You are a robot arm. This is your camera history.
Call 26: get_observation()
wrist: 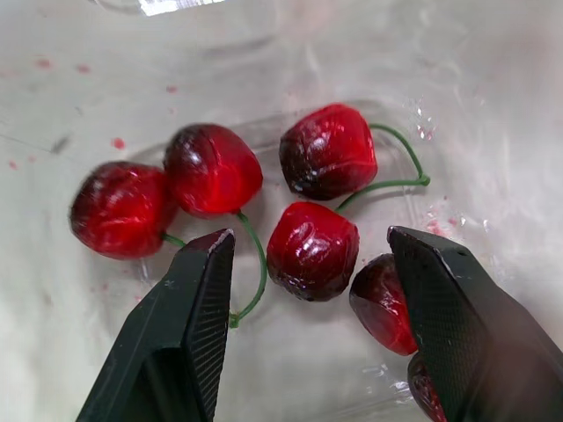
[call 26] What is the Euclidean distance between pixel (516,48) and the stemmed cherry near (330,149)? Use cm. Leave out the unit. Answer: 9.0
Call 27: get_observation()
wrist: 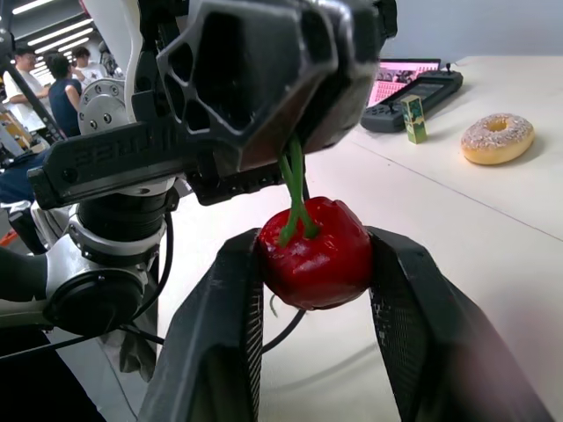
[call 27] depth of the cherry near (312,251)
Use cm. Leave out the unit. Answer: 7.9
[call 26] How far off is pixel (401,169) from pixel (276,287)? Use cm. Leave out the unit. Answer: 6.4
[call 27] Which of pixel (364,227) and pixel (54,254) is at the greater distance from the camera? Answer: pixel (54,254)
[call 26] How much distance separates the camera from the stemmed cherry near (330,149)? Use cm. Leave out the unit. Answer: 10.8
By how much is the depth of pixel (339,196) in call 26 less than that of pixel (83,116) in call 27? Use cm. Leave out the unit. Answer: 7.8
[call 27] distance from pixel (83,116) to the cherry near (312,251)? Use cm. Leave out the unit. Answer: 18.3
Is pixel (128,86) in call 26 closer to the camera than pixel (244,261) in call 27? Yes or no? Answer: No.
